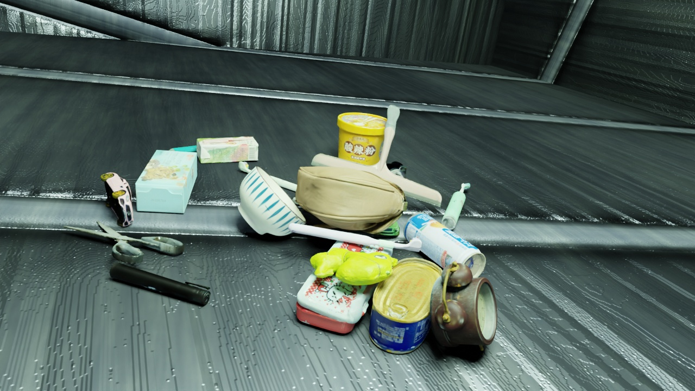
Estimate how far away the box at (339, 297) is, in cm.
66.0
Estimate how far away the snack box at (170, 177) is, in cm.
86.6
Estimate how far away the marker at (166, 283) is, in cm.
61.2
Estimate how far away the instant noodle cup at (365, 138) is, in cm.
108.8
